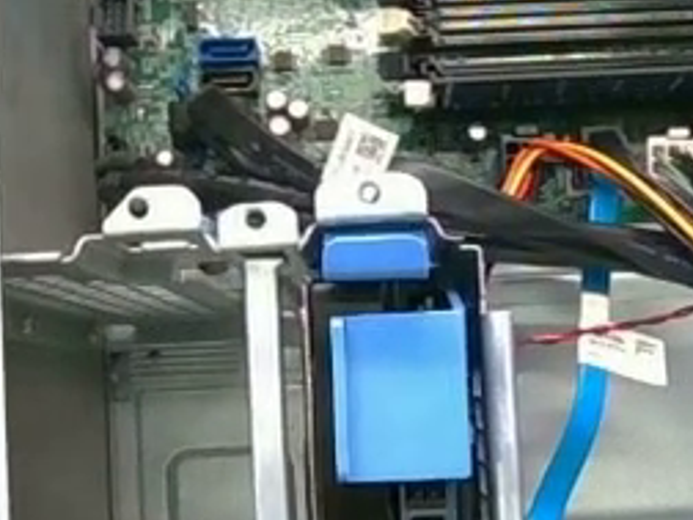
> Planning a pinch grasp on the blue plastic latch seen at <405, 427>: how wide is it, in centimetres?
2.1 centimetres
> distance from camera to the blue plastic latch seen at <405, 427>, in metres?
0.168 metres
